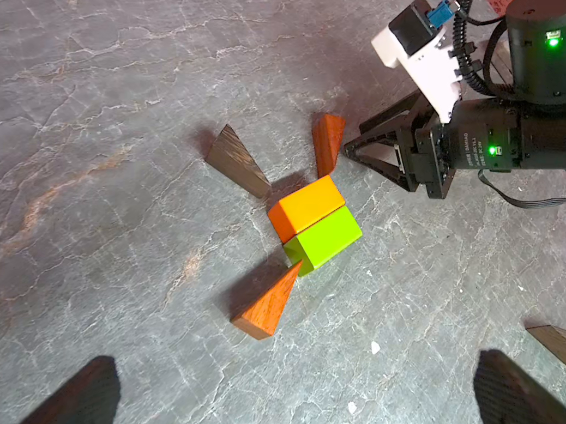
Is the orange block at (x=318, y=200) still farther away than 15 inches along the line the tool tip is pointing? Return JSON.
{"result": false}

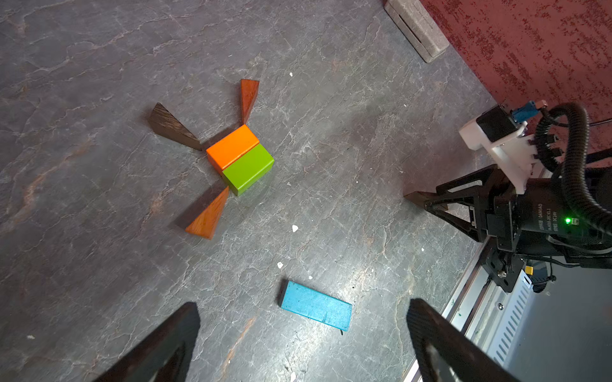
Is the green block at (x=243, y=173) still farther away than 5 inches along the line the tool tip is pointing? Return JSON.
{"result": true}

